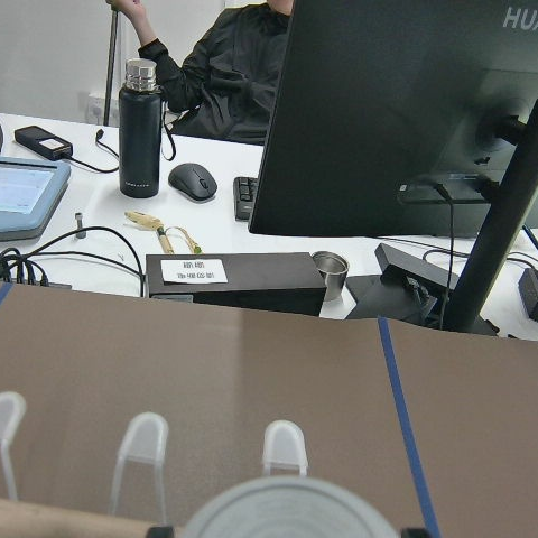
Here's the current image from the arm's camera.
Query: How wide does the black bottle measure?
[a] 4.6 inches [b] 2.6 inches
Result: [b]
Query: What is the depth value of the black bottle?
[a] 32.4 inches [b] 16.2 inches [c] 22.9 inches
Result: [a]
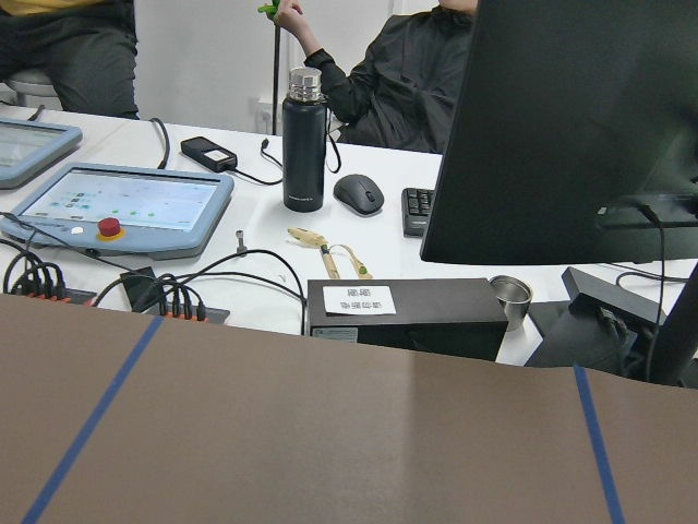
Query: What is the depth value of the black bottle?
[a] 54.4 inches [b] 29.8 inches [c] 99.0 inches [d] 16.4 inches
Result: [b]
